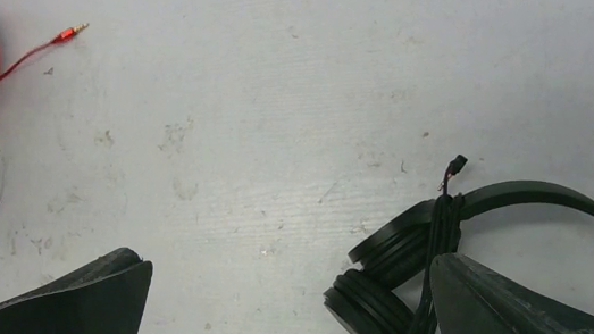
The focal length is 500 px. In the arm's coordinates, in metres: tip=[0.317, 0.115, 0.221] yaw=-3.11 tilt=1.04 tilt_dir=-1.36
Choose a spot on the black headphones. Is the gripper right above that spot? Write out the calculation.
Black headphones: pixel (362, 302)
Going straight down, the gripper lands at: (365, 264)
Error right in the image ~ 0.000 m
Error up in the image ~ -0.022 m
Image right, in the arm's axes = (cos(yaw), sin(yaw)) = (cos(-3.11), sin(-3.11)) = (-1.000, -0.032)
Image up, in the arm's axes = (-sin(yaw), cos(yaw)) = (0.032, -1.000)
Move = error right * image right + error up * image up = 0.000 * (-1.000, -0.032) + (-0.022) * (0.032, -1.000) = (-0.001, 0.022) m
Target = tip + move = (0.317, 0.115) + (-0.001, 0.022) = (0.316, 0.137) m
Distance to move = sqrt((-0.001)**2 + 0.022**2) = 0.022 m
Lined up (within 0.02 m)? 0.022 >= 0.02, so no
